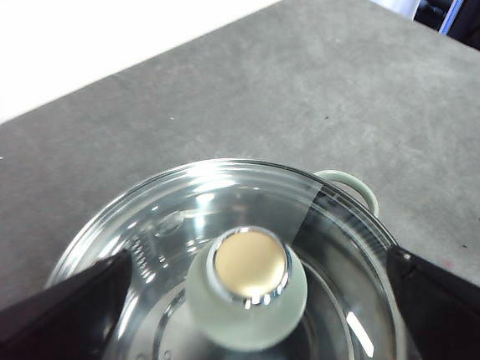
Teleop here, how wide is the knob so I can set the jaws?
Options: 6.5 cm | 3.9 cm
6.5 cm
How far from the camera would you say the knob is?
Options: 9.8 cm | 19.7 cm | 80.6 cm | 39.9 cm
19.7 cm
